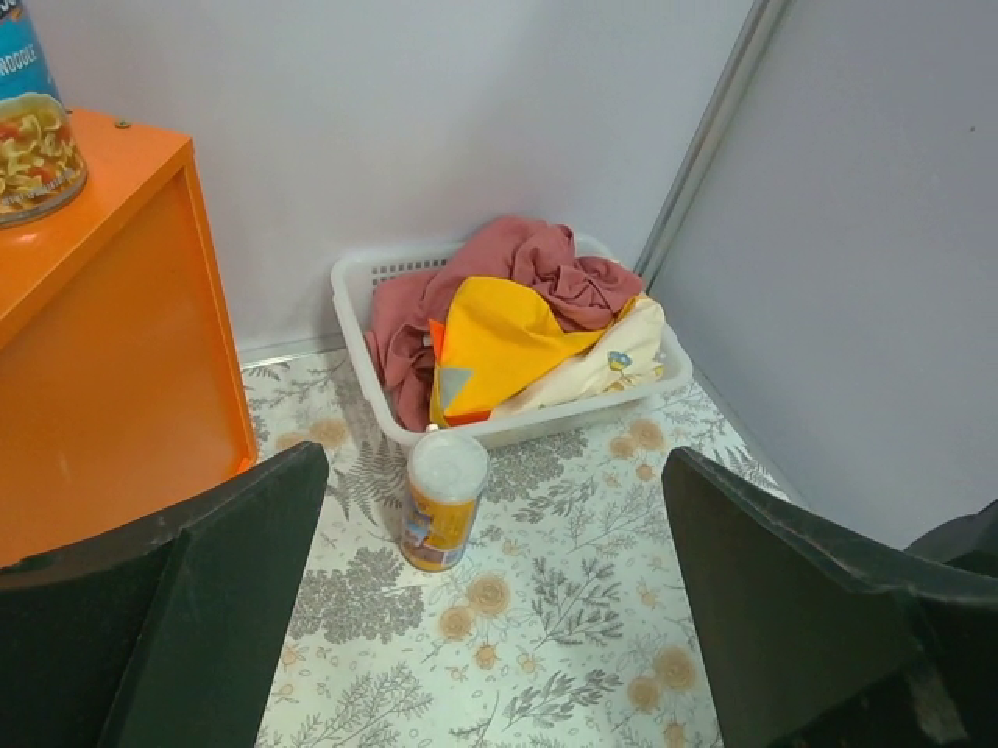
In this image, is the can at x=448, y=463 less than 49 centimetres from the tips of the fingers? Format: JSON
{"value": true}
